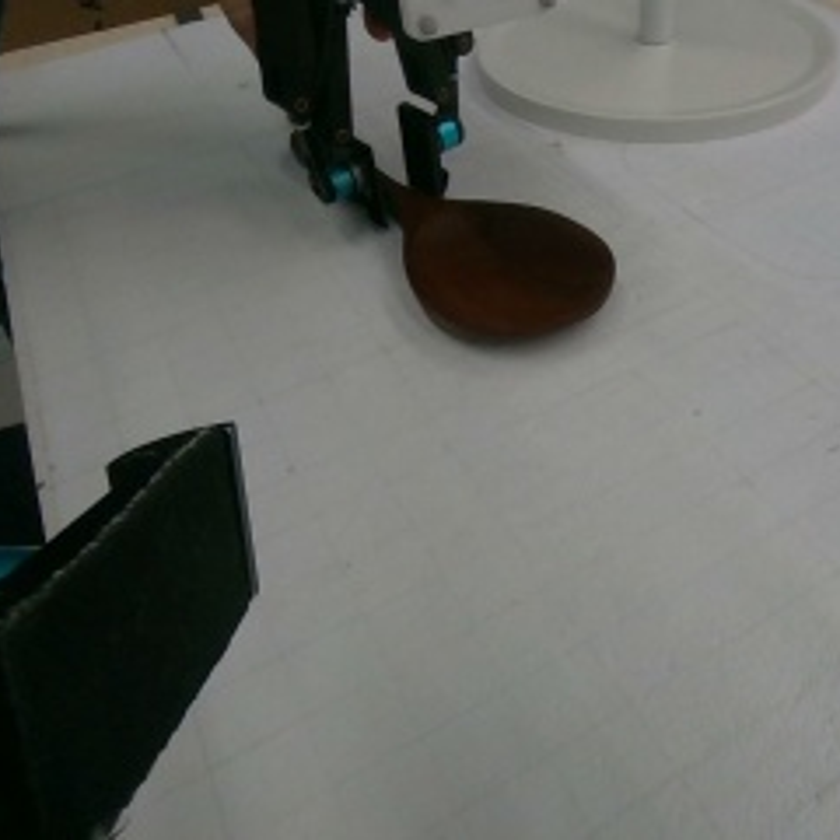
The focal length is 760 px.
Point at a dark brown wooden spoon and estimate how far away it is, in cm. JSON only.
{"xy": [509, 271], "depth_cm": 29.6}
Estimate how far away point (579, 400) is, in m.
0.26
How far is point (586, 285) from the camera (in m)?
0.29
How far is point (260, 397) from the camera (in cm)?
27.0
